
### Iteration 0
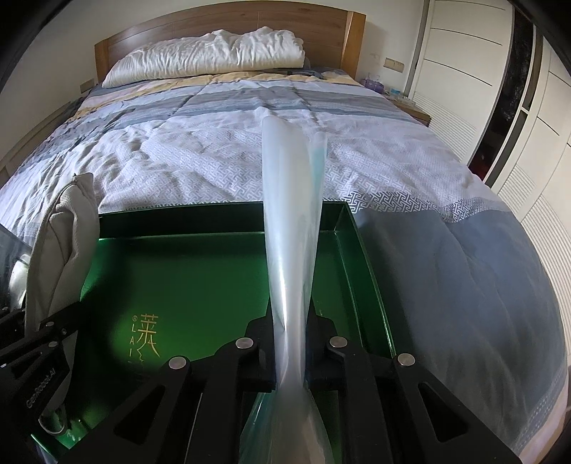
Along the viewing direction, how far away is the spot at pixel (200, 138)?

About 28.3cm.

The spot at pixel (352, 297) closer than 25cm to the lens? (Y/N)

Y.

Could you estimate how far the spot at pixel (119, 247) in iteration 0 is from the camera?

About 15.6cm.


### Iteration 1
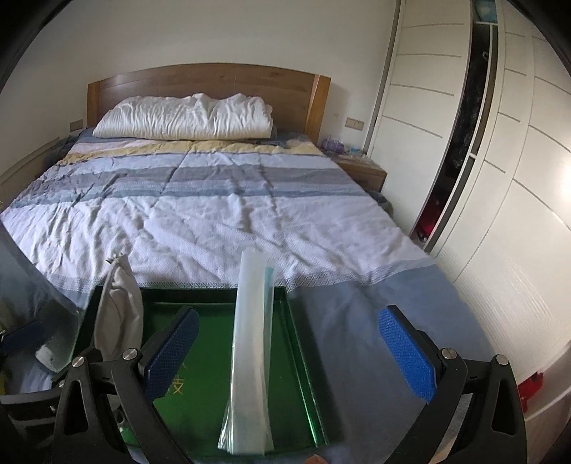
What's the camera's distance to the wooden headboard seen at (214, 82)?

About 104.1cm.

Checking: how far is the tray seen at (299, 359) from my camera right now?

About 23.4cm.

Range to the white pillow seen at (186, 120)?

About 83.7cm.

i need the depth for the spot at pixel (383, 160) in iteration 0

About 27.5cm.

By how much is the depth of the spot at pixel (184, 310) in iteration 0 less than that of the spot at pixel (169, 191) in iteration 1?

39.1cm.

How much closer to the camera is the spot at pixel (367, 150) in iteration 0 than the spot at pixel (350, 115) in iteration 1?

110.0cm.

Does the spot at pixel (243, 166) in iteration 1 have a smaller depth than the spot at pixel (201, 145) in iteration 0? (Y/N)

N.

